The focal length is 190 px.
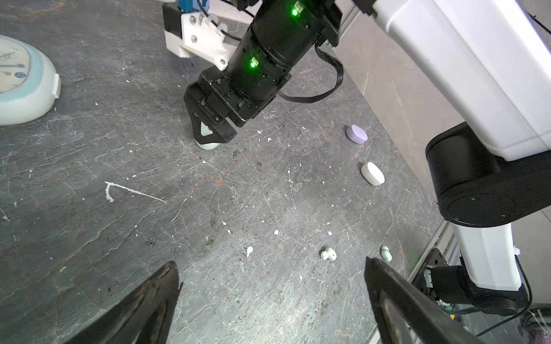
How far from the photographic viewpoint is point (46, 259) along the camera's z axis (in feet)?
0.598

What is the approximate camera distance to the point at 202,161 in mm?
300

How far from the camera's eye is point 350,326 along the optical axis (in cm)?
29.5

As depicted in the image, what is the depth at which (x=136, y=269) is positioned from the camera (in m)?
0.209

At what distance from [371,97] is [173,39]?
29.06 inches

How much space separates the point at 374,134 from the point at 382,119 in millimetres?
167

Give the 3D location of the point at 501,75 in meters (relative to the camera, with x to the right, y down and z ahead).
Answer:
(0.166, -0.060, 0.141)

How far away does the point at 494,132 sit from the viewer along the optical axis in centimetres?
16.6

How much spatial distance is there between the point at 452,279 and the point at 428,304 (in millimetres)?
454

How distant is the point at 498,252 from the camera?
0.858ft

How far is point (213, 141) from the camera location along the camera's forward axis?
0.851 feet

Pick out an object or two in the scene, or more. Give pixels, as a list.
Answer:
- clock [17, 80]

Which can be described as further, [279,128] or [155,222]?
[279,128]

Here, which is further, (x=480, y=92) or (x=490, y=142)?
(x=490, y=142)

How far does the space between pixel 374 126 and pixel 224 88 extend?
1.921 ft

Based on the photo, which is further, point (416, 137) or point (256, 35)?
point (416, 137)

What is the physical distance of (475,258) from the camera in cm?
28.4

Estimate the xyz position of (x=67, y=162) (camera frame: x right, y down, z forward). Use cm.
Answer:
(-23.9, 0.0, 22.2)
